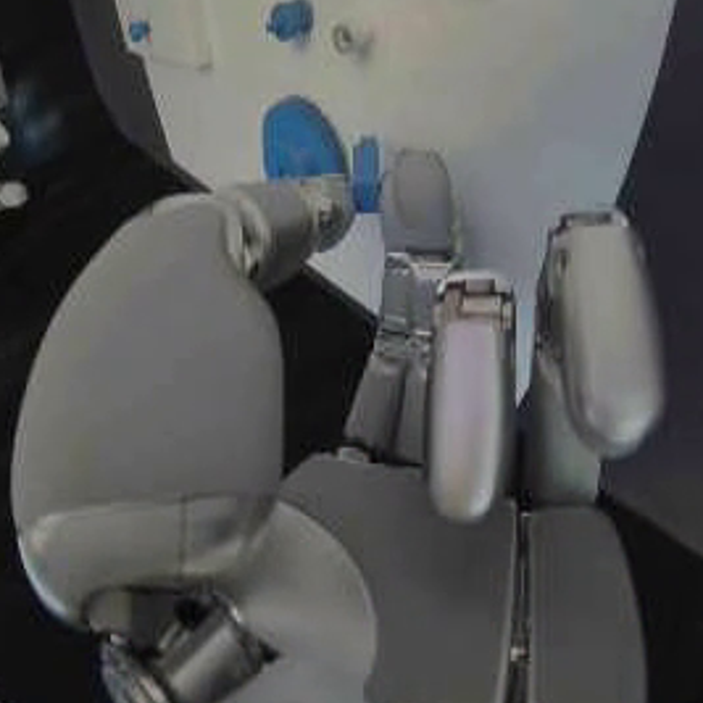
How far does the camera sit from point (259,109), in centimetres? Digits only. 18.4
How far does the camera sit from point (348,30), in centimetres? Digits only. 10.3
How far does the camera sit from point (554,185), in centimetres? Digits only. 10.5
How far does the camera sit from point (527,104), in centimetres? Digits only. 9.4
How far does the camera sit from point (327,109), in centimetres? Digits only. 15.2
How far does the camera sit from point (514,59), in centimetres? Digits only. 8.7
